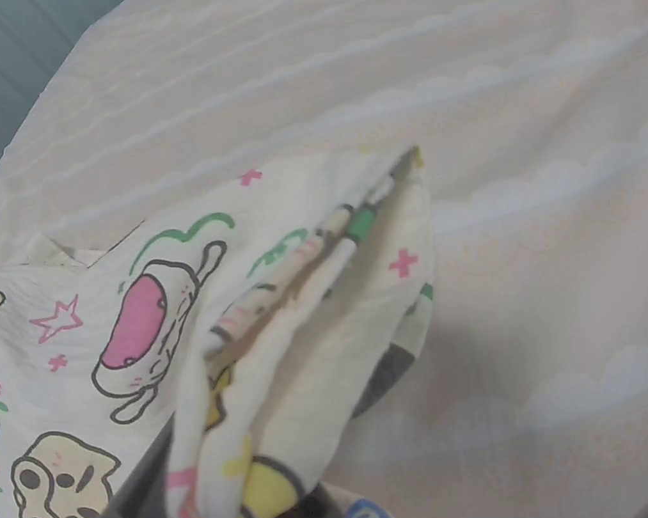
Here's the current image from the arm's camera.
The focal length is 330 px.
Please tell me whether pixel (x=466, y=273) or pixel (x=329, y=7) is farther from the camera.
pixel (x=329, y=7)

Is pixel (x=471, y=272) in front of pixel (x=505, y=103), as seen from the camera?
yes

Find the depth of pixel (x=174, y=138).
8.8 in

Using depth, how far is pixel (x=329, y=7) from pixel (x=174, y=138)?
7.2 in

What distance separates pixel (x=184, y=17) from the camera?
14.9 in

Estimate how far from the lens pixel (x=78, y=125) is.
12.4 in

